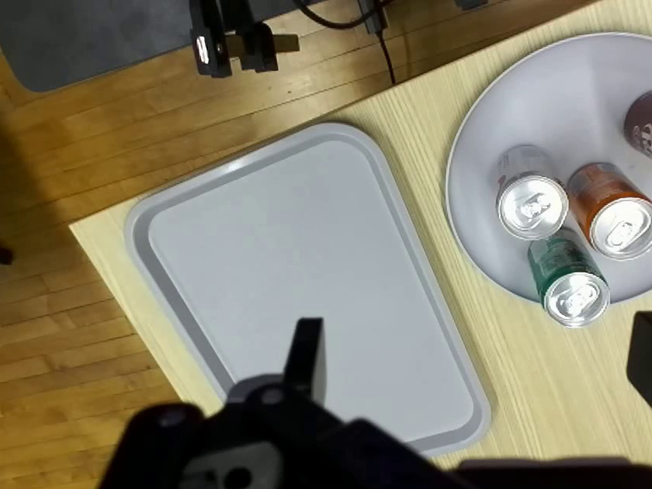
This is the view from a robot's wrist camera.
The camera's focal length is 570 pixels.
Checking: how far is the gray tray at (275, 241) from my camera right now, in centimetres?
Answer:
61.1
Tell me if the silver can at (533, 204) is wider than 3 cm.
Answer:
Yes
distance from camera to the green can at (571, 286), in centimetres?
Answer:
48.3
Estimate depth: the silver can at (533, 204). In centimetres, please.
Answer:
45.7
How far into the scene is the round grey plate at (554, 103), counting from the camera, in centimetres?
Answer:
51.8
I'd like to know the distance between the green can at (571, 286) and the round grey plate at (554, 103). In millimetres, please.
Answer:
169
